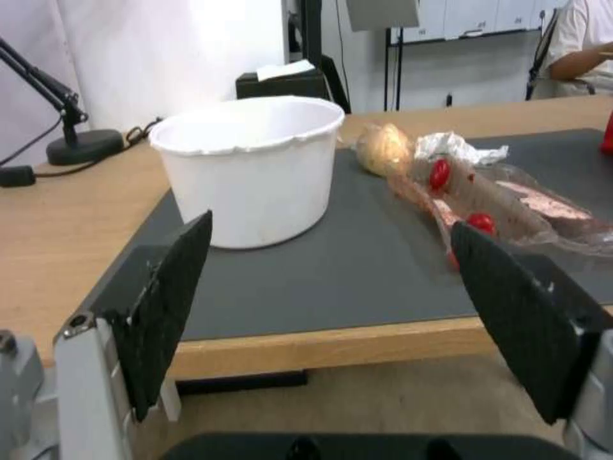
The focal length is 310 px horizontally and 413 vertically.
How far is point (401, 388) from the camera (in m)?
1.18
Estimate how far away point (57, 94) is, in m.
0.64
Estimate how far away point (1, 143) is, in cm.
76.2
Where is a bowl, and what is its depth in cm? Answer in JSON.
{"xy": [256, 167], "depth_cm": 30.2}
